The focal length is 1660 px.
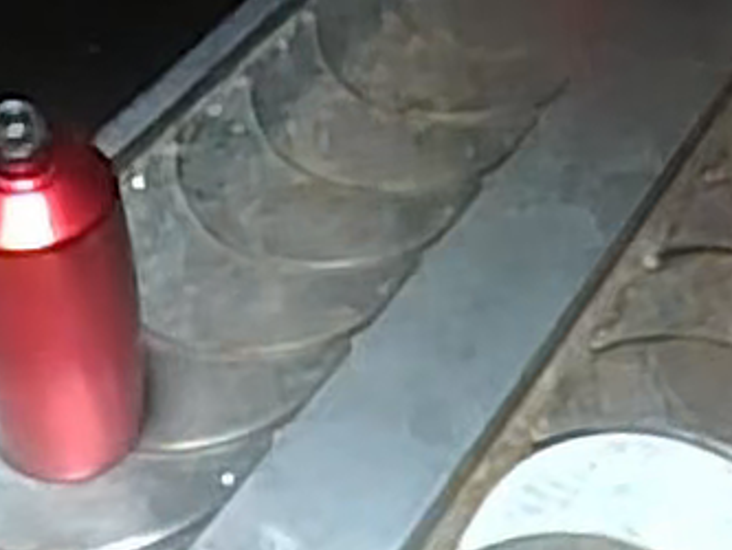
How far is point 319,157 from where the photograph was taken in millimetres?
1025

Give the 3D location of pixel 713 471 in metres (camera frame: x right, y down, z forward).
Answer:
(0.181, 0.103, 0.857)

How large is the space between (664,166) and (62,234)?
1.309 feet

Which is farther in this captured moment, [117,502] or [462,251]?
[462,251]

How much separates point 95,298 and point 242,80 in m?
0.303

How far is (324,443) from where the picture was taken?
2.810 ft

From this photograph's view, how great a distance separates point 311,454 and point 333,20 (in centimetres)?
36.3

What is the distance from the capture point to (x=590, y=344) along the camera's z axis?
913 millimetres

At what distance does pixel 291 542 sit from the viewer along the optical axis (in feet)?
2.666

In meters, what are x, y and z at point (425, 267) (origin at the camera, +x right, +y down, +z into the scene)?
(0.034, -0.004, 0.950)

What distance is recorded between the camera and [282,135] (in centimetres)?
103.3

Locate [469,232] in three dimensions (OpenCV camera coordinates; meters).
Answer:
(0.060, -0.025, 0.972)

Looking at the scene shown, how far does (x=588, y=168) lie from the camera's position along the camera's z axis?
3.280ft

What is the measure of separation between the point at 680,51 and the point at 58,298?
48.7 centimetres

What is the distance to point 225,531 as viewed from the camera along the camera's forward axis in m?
0.823

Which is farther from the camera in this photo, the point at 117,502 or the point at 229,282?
the point at 229,282

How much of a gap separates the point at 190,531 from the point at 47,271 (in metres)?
0.149

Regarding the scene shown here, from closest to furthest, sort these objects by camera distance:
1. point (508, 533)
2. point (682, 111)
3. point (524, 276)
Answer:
point (508, 533)
point (524, 276)
point (682, 111)

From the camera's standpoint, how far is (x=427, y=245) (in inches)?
38.06

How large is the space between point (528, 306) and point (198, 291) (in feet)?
0.610

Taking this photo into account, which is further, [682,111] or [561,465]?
[682,111]

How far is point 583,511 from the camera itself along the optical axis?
83.8 cm

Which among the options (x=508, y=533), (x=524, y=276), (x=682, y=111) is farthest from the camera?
(x=682, y=111)
